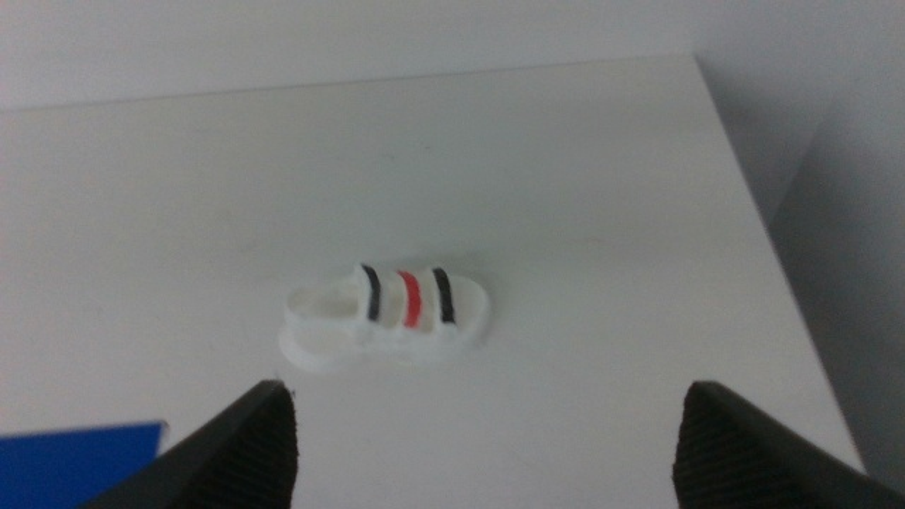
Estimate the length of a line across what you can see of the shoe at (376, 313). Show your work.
Physical span ≈ 13.7 cm
Edge pixels: (284, 323), (489, 303)
Span in pixels = sqrt((489 - 284)^2 + (323 - 303)^2) = 206 px
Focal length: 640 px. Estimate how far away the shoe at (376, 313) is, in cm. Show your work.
Depth = focal length * physical span / span in pixels = 640 * 13.7 / 206 = 42.6 cm
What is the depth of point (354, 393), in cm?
40.8
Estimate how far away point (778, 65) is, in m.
0.592
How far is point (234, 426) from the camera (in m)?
0.094
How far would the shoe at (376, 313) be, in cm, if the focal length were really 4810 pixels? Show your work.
Depth = focal length * physical span / span in pixels = 4810 * 13.7 / 206 = 319.9 cm
